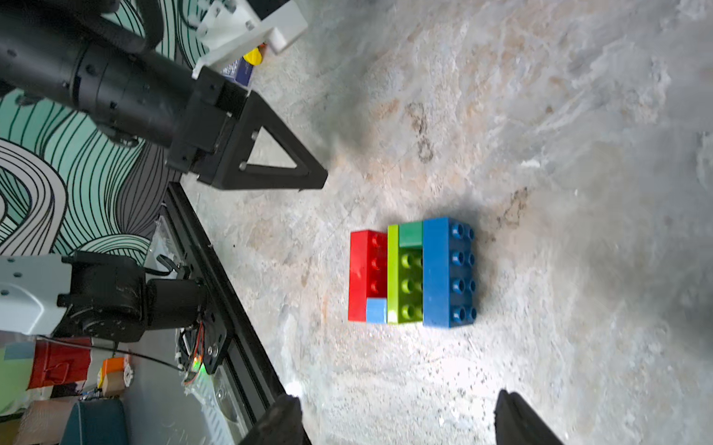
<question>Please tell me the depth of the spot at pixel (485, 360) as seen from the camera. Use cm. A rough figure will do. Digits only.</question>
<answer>19</answer>
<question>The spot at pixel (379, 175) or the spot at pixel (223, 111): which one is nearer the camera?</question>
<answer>spot at pixel (223, 111)</answer>
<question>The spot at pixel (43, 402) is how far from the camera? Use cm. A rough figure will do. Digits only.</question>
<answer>69</answer>
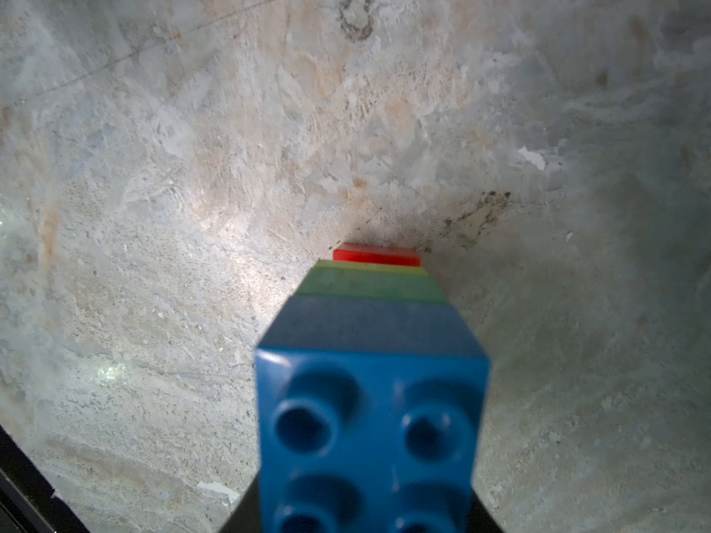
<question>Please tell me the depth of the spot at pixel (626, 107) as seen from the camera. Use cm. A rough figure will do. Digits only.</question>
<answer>10</answer>
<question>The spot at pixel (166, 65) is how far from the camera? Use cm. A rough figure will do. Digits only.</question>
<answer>11</answer>
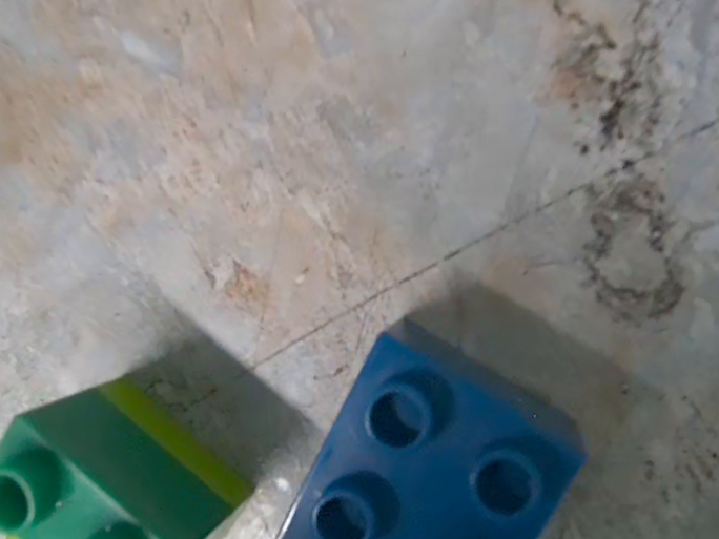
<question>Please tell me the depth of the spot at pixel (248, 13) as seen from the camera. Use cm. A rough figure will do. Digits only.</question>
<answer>11</answer>
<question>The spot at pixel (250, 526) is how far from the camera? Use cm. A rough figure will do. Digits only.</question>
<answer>12</answer>
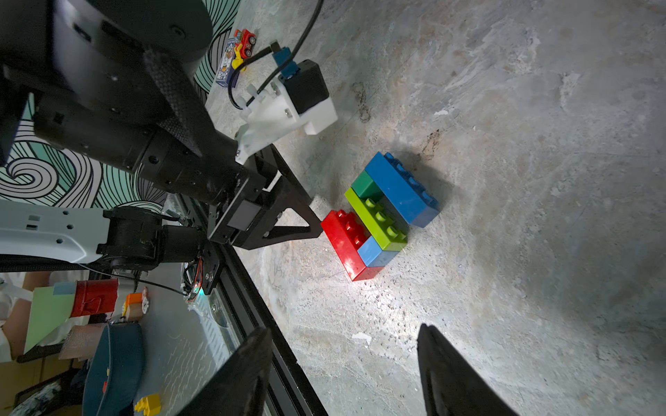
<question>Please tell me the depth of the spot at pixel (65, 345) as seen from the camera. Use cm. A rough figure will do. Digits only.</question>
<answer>59</answer>
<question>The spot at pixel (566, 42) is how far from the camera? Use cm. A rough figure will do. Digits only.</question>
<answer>15</answer>
